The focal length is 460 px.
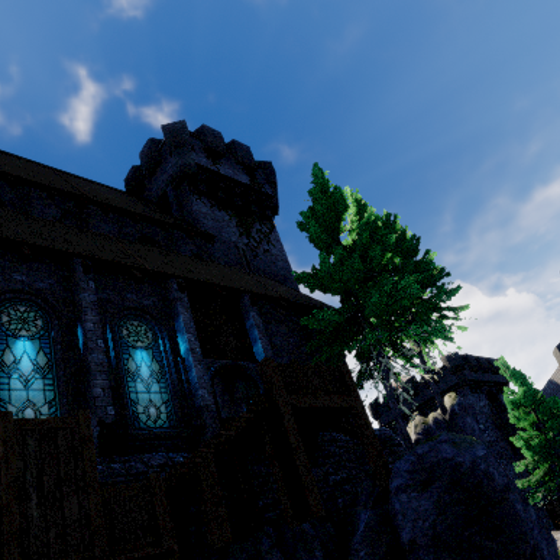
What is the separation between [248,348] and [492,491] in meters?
9.12

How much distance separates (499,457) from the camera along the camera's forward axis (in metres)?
37.2

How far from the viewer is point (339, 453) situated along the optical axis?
15.2 m

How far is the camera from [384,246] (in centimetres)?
1804

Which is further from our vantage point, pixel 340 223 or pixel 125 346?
pixel 340 223

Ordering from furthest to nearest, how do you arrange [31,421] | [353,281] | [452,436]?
[353,281] → [452,436] → [31,421]

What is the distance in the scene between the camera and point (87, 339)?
1231 cm

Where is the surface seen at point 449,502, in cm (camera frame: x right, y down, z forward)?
(433, 568, 1089)

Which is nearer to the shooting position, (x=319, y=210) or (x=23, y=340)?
(x=23, y=340)

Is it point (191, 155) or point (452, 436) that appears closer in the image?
point (452, 436)

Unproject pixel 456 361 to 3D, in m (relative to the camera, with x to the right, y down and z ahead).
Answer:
(16.73, 7.67, 41.99)

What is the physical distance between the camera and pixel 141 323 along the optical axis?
14.4 meters

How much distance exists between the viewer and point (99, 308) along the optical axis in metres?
13.7

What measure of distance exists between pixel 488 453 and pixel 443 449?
49.8 inches

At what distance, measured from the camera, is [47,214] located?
18580 millimetres

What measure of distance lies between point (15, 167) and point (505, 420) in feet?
133

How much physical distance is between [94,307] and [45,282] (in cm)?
145

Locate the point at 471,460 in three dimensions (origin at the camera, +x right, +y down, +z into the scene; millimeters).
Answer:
(5079, 4784, 11413)

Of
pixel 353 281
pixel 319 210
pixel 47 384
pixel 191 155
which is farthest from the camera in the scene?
pixel 191 155

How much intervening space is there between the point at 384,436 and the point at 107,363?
10616 mm

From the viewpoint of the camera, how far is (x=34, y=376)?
11342 millimetres

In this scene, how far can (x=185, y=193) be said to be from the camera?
87.4ft

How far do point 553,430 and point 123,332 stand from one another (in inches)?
917
